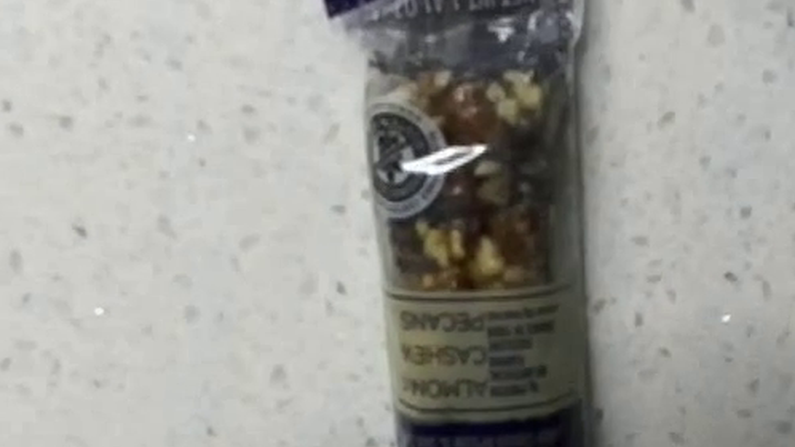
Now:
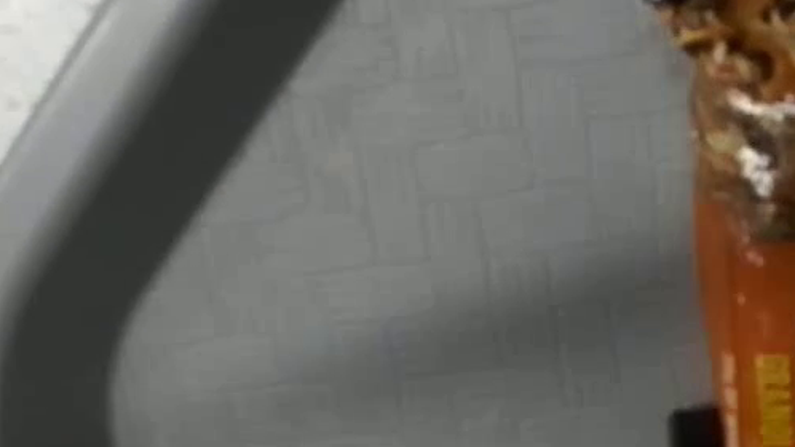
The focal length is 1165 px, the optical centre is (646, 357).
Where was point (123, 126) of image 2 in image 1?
out of view
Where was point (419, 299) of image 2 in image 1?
out of view
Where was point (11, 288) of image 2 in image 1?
out of view
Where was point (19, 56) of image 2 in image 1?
out of view
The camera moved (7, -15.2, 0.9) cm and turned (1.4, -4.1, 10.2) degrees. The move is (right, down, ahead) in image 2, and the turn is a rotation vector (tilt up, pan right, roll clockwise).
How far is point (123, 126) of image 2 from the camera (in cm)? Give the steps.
Same point in image 1: out of view, so can't triangulate
Depth ≈ 14.9 cm
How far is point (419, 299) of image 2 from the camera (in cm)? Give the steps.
Same point in image 1: out of view, so can't triangulate
Depth ≈ 17.0 cm
